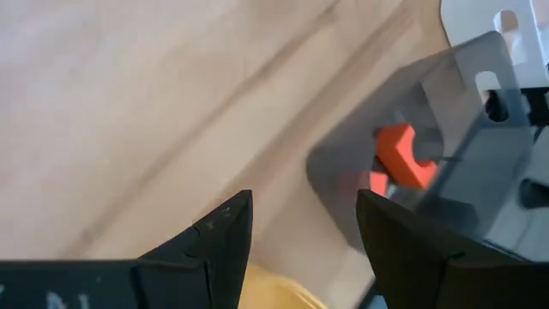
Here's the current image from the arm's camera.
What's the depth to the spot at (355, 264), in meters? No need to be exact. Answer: Around 0.26 m
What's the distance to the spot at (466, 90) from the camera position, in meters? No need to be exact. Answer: Around 0.34 m
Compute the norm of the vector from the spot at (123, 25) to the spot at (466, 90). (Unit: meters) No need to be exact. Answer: Around 0.37 m
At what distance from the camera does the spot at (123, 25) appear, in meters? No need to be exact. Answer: Around 0.17 m
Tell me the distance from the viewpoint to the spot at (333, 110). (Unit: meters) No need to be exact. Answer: Around 0.24 m
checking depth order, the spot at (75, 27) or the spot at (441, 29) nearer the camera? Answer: The spot at (75, 27)
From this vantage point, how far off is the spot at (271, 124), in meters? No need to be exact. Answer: Around 0.22 m
